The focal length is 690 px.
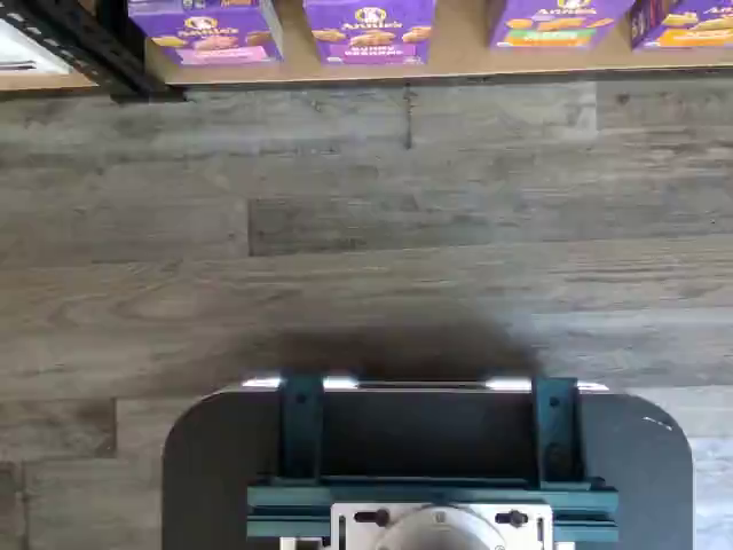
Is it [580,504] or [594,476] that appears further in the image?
[594,476]

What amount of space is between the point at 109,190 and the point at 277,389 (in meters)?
0.51

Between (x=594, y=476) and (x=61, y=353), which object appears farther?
(x=61, y=353)

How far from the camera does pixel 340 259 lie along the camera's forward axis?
989mm

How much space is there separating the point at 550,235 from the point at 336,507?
1.872 feet

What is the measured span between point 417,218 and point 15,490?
2.287 feet

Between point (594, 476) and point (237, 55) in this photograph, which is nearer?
point (594, 476)

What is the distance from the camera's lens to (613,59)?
3.042 feet

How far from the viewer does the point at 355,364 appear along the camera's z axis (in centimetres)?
98.6

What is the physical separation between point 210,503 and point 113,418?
40.6 cm

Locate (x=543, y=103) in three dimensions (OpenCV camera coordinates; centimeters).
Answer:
(23.8, -26.2, 98.8)

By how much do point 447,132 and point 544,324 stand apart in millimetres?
307

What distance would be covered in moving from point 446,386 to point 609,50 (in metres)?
0.53

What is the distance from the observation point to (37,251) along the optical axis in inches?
39.43

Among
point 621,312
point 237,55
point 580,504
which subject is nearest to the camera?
point 580,504

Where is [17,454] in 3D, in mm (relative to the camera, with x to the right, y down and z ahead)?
(-515, 239, 998)

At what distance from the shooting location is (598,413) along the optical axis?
645 mm

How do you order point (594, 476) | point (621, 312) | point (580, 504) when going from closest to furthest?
point (580, 504), point (594, 476), point (621, 312)

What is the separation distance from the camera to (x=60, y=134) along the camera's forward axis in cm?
100.4

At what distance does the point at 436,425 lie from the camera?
657mm

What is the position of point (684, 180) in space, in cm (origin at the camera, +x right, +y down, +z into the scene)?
(43.5, -15.1, 98.3)

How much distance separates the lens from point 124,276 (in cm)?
99.9

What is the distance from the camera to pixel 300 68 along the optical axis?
36.46 inches
